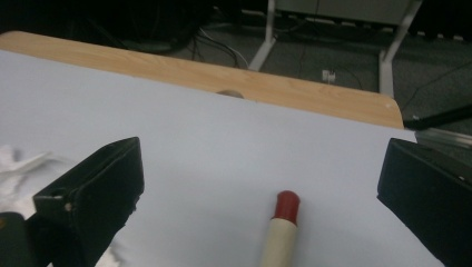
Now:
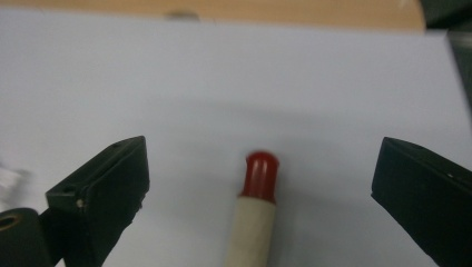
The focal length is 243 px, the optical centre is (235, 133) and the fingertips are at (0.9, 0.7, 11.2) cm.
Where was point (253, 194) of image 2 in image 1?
[282, 216]
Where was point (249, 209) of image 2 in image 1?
[280, 225]
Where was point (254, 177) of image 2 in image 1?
[283, 206]
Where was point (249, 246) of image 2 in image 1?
[278, 252]
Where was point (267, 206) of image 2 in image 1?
[292, 225]
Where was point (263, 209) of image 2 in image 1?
[289, 227]
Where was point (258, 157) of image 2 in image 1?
[287, 193]
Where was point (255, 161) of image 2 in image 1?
[284, 195]
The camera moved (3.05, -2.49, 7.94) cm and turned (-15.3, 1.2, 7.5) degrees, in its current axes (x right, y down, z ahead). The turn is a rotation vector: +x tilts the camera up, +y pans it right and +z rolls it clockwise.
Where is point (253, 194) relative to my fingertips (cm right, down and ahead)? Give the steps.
Same point in image 1: (282, 216)
Lens distortion: small
With the camera's turn undone = (282, 216) rotated by (15.3, -1.2, -7.5) degrees = (280, 142)
Parallax in y = 142 - 194 = -52 px
Pixels from centre = 142 - 133 = 9 px
Depth = (focal length * move down - pixels from centre * move ahead) / parallax = (243 * (-2.49) - 9 * 7.94) / (-52) = (-605.07 - 71.46) / (-52) = -676.53 / (-52) = 13.0 cm
Right of the camera = (x - centre x) * depth / focal length = (253 - 235) * 13.0 / 243 = 1.0 cm
Down from the camera = (y - centre y) * depth / focal length = (194 - 133) * 13.0 / 243 = 3.3 cm
From the fingertips = (right, down, depth) - fingertips = (1.0, 3.3, 13.0) - (0.9, 0.7, 11.2) = (0.1, 2.6, 1.8) cm
Would closing now pinch that exact spot? no
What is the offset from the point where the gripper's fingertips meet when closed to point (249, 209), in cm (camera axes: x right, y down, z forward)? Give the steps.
Same point in image 1: (280, 225)
Lens distortion: small
With the camera's turn undone = (280, 225) rotated by (15.3, -1.2, -7.5) degrees = (279, 150)
Parallax in y = 150 - 209 = -59 px
Pixels from centre = 150 - 133 = 17 px
Depth = (focal length * move down - pixels from centre * move ahead) / parallax = (243 * (-2.49) - 17 * 7.94) / (-59) = (-605.07 - 134.98) / (-59) = -740.05 / (-59) = 12.5 cm
Right of the camera = (x - centre x) * depth / focal length = (249 - 235) * 12.5 / 243 = 0.7 cm
Down from the camera = (y - centre y) * depth / focal length = (209 - 133) * 12.5 / 243 = 3.9 cm
From the fingertips = (right, down, depth) - fingertips = (0.7, 3.9, 12.5) - (0.9, 0.7, 11.2) = (-0.2, 3.2, 1.3) cm
Would closing now pinch that exact spot? no
